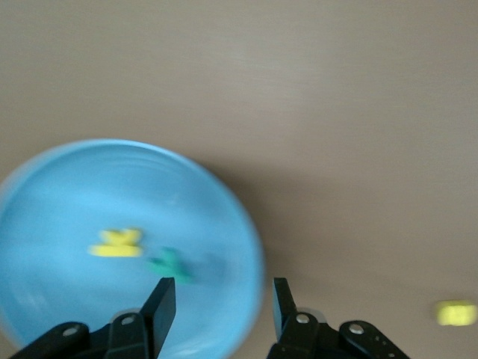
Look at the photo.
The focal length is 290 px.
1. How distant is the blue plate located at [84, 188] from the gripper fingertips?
Approximately 129 millimeters.
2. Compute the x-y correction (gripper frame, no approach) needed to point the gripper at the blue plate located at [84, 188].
106 millimeters left; 53 millimeters up.
